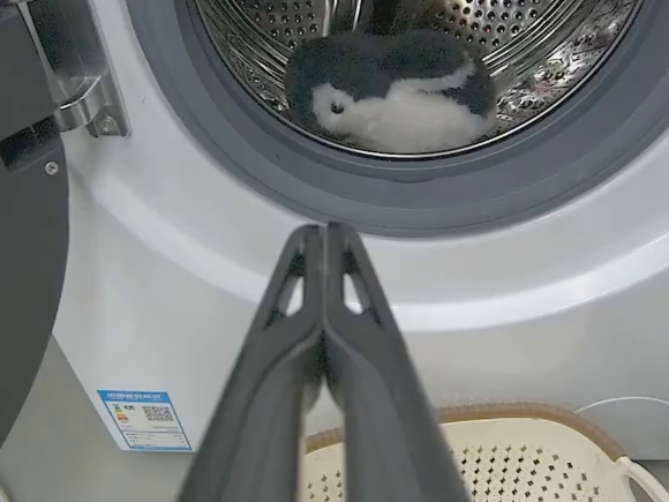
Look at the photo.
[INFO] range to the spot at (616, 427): 531 millimeters.
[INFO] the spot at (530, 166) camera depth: 389 millimeters.
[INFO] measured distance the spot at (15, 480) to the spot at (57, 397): 101 millimeters.
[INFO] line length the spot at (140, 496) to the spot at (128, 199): 370 millimeters.
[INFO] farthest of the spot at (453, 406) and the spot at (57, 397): The spot at (57, 397).
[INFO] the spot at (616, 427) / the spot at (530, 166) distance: 293 millimeters.
